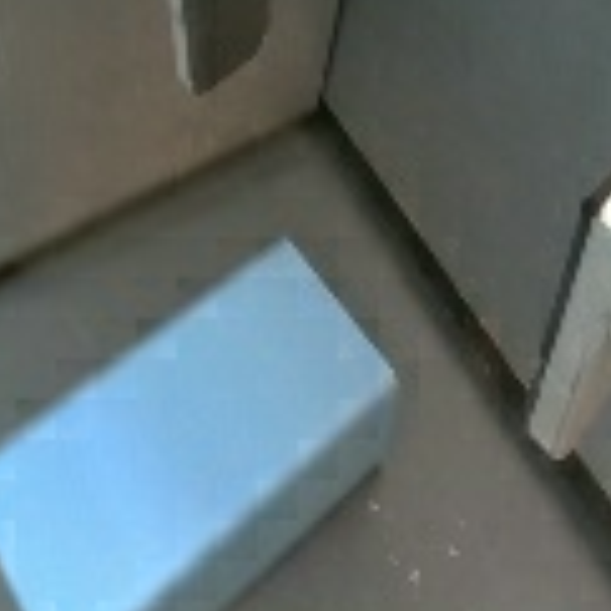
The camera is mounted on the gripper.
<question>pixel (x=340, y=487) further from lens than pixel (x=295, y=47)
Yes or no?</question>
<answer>no</answer>
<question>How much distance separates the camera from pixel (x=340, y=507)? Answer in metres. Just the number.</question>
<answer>0.225</answer>
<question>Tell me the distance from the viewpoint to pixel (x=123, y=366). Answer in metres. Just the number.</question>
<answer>0.206</answer>
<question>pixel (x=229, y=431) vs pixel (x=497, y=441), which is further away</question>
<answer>pixel (x=497, y=441)</answer>
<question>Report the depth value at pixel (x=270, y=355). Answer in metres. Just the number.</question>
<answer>0.210</answer>
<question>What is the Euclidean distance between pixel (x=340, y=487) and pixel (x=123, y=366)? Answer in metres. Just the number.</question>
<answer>0.064</answer>
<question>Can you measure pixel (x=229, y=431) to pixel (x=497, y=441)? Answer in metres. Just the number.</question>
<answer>0.088</answer>
